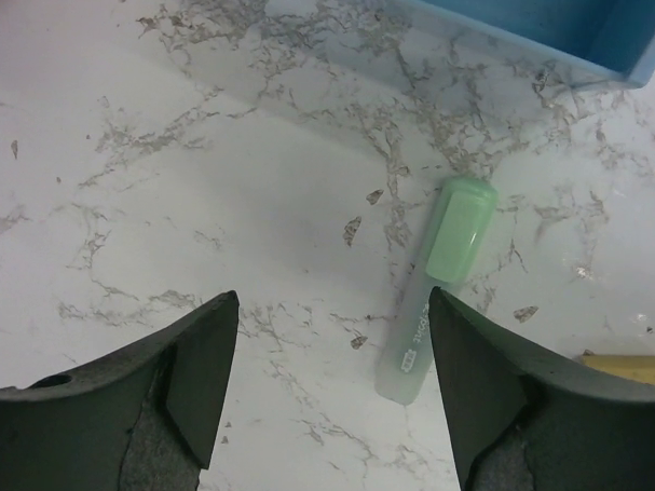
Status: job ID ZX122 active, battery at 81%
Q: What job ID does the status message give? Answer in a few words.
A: Job ID ZX122
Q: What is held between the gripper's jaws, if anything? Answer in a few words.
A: Nothing, the jaws are empty
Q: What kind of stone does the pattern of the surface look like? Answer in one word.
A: Marble
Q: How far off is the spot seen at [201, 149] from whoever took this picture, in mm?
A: About 231 millimetres from the camera.
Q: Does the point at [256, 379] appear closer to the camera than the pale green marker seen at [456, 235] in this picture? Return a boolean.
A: False
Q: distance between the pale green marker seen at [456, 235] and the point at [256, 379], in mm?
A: My estimate is 153 millimetres.
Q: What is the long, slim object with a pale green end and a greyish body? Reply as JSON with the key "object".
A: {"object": "marker"}
